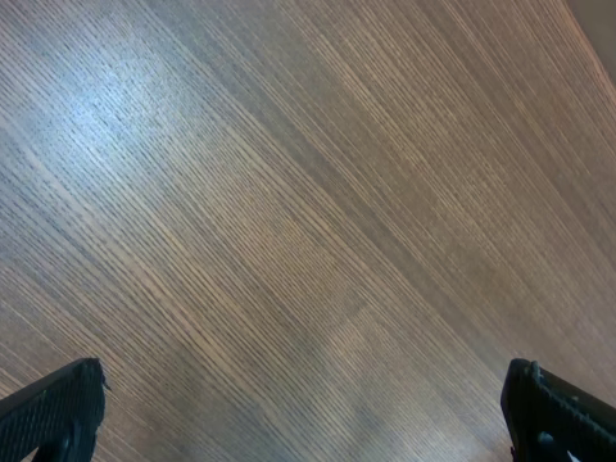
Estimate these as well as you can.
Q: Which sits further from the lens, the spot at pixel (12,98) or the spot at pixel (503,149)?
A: the spot at pixel (503,149)
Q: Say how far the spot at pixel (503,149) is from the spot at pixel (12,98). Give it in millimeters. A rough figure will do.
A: 323 mm
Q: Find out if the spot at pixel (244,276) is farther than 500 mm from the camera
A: no
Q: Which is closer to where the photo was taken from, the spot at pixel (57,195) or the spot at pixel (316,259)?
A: the spot at pixel (57,195)
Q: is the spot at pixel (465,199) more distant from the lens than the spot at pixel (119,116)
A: yes
